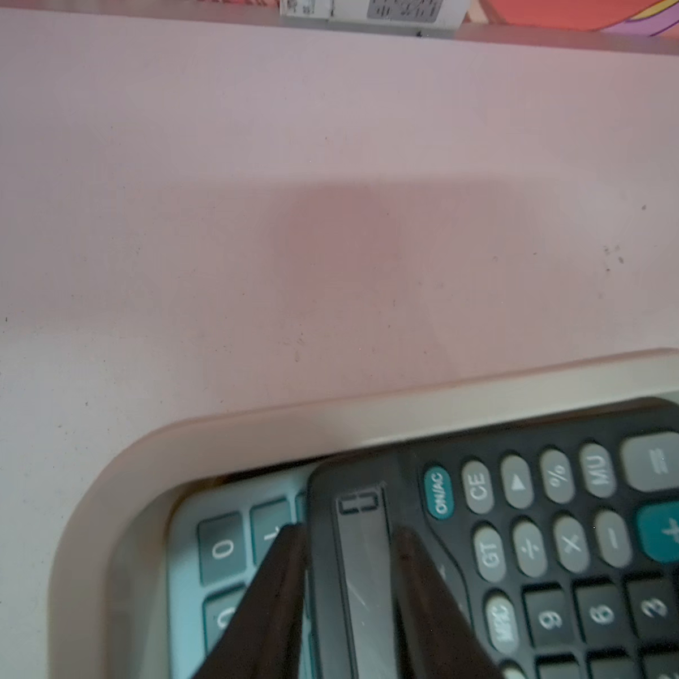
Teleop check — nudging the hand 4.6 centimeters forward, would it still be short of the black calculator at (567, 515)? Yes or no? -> No
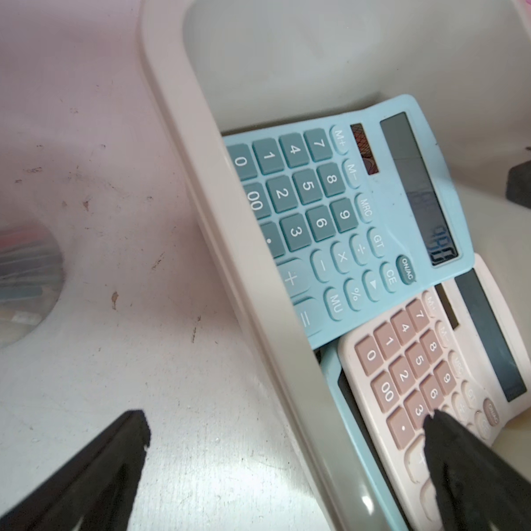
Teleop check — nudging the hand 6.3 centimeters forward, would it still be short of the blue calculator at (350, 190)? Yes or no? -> Yes
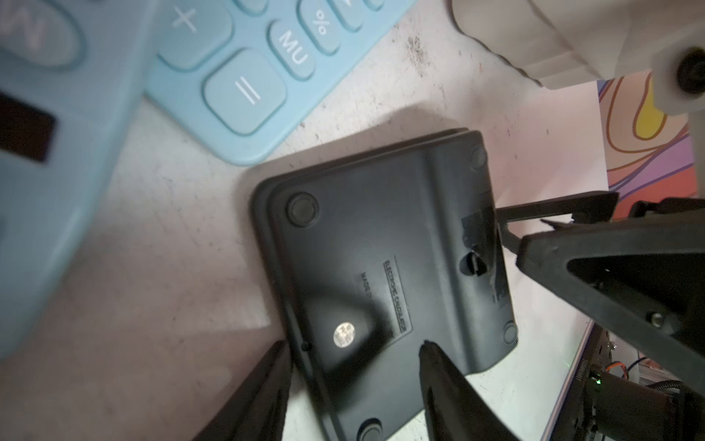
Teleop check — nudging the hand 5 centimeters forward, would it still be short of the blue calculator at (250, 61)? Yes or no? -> No
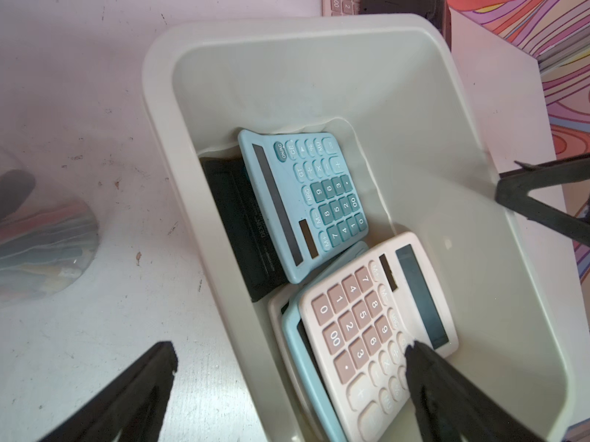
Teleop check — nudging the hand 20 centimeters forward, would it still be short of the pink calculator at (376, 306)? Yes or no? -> No
